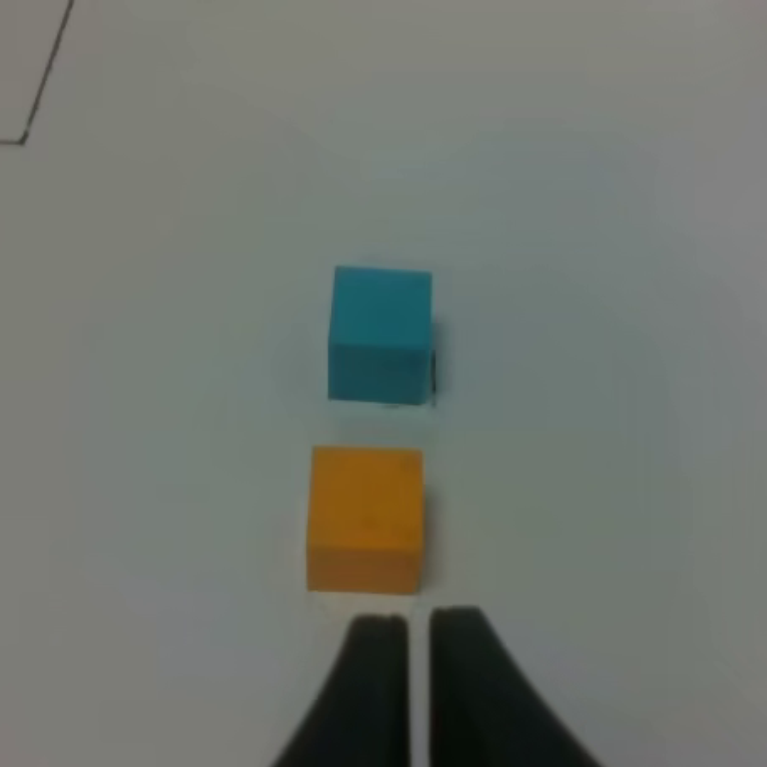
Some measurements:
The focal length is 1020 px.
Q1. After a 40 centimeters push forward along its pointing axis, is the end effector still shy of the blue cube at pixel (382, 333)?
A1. No.

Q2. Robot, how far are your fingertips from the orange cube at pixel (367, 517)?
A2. About 23.7 centimeters.

